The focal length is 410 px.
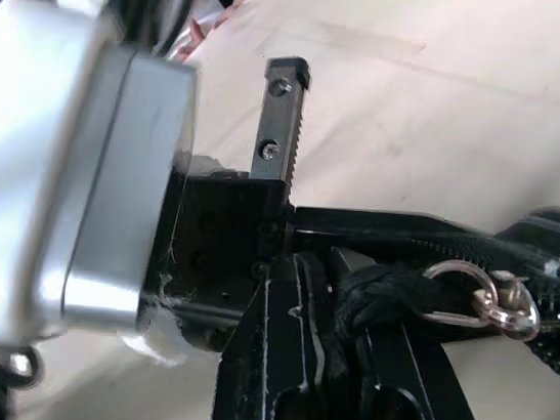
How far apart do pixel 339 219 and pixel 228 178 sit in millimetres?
30

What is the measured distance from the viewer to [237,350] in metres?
0.062

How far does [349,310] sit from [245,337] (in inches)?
0.67

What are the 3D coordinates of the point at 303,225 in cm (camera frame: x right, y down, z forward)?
(0.6, 0.4, 10.3)

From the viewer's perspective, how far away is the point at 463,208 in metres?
0.180

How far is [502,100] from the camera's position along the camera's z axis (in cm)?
20.2

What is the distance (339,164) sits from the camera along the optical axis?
24.3 centimetres

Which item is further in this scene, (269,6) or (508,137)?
(269,6)

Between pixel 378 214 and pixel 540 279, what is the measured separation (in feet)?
0.131

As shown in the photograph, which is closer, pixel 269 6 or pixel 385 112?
pixel 385 112

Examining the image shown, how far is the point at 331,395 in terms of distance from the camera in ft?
0.191

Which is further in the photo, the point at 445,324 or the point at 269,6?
the point at 269,6

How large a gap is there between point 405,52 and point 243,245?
221mm

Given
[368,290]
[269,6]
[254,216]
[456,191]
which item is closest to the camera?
[368,290]

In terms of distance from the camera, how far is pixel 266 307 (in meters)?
0.066

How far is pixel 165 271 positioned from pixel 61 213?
1.06 inches

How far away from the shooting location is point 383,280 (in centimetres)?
6.5

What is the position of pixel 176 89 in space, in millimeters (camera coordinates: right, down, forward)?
(-20, -24, 79)

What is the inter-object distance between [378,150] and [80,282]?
19.2cm

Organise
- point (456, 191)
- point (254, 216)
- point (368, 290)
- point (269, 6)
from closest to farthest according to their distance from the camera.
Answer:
1. point (368, 290)
2. point (254, 216)
3. point (456, 191)
4. point (269, 6)

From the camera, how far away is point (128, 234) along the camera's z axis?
73 mm

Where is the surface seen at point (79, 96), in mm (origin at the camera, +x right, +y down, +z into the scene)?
(-34, -19, 69)

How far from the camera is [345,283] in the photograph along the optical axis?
67mm
